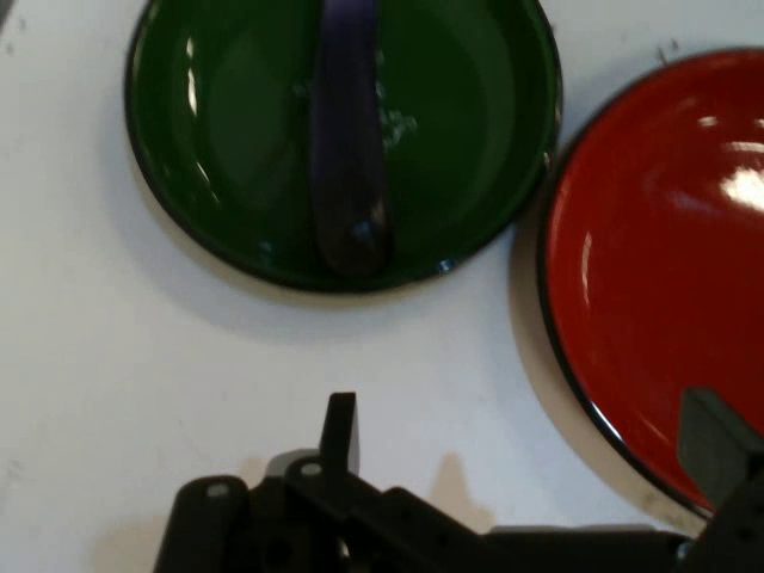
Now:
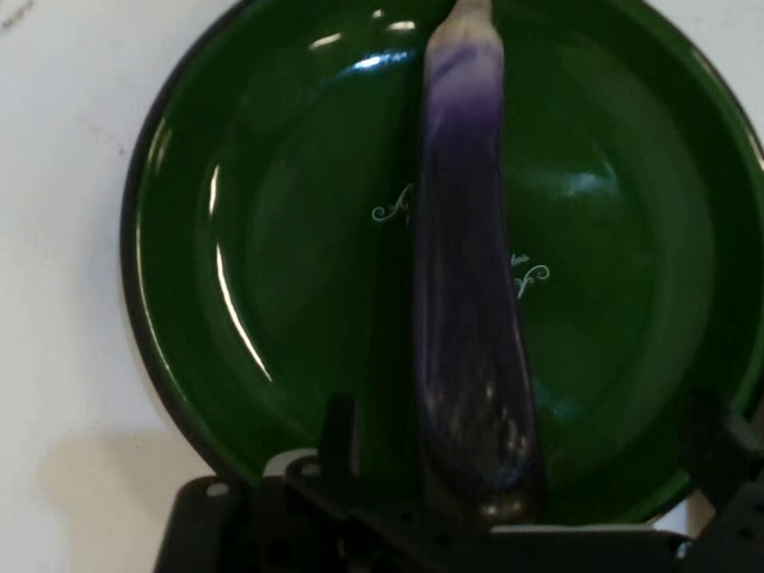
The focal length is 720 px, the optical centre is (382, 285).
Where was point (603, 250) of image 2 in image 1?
[453, 107]
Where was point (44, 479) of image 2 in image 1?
[77, 261]
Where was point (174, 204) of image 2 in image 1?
[157, 80]
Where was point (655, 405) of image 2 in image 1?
[482, 200]
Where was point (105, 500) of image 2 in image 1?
[117, 273]
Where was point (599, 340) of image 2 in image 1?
[449, 165]
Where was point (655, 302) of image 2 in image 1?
[487, 138]
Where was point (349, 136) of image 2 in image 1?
[277, 37]
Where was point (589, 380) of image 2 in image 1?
[441, 190]
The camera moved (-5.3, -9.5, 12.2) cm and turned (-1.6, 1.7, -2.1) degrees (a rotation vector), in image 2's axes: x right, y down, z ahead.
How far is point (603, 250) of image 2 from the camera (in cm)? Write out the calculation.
Same point in image 1: (453, 107)
Lens distortion: small
Without the rotation = (453, 107) rotated by (1.6, -1.7, 2.1) degrees = (439, 88)
Disparity in x = 439 - 603 = -164 px
Pixels from centre = 439 - 382 = 57 px
Depth = (focal length * move right - pixels from centre * move ahead) / disparity = (720 * (-5.3) - 57 * 12.2) / (-164) = (-3816 - 695.4) / (-164) = -4511.4 / (-164) = 27.5 cm
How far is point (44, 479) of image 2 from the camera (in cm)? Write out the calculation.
Same point in image 1: (77, 261)
Lens distortion: small
Without the rotation = (77, 261) rotated by (1.6, -1.7, 2.1) degrees = (52, 229)
Disparity in y = 229 - 479 = -250 px
Pixels from centre = 229 - 285 = -56 px
Depth = (focal length * move down - pixels from centre * move ahead) / disparity = (720 * (-9.5) - (-56) * 12.2) / (-250) = (-6840 - (-683.2)) / (-250) = -6156.8 / (-250) = 24.6 cm
